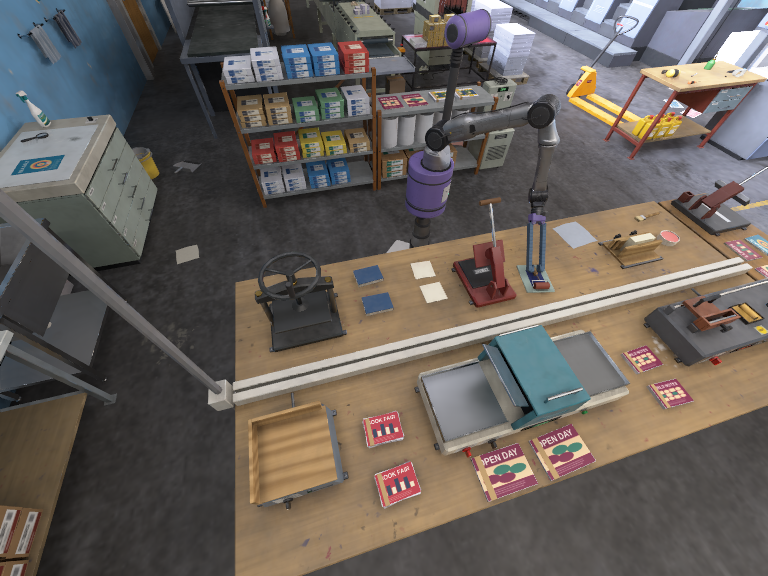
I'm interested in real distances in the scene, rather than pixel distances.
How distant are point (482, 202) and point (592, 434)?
44.07 inches

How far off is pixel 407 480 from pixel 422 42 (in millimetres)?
5809

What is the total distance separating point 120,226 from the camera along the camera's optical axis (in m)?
2.70

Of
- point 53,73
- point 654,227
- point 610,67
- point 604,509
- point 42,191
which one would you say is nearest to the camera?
point 604,509

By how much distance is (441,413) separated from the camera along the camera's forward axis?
1.25 meters

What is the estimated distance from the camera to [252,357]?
1497 millimetres

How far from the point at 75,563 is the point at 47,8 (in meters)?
5.24

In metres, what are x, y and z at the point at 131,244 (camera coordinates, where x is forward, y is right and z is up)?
(2.808, -2.248, 0.387)

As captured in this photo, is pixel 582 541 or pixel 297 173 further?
pixel 297 173

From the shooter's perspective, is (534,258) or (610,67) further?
(610,67)

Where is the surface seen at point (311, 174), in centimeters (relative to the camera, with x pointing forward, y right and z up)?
(342.5, -78.7, 123.2)

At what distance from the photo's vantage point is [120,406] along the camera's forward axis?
220.0cm

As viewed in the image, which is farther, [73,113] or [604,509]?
[73,113]

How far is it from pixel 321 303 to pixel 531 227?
1227 mm

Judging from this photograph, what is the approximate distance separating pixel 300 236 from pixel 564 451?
9.210ft

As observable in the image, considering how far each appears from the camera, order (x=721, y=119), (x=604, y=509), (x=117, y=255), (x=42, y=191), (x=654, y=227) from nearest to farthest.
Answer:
(x=604, y=509) < (x=654, y=227) < (x=42, y=191) < (x=117, y=255) < (x=721, y=119)

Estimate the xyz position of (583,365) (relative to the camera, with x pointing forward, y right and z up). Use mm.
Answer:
(1386, 877, -341)

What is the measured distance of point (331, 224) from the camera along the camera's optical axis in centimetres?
337.2

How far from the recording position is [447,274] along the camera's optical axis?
1.83 m

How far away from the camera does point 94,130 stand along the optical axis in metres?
2.72

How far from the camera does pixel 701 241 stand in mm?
2031

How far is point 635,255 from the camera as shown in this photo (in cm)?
192.0

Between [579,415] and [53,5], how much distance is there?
626.2 cm
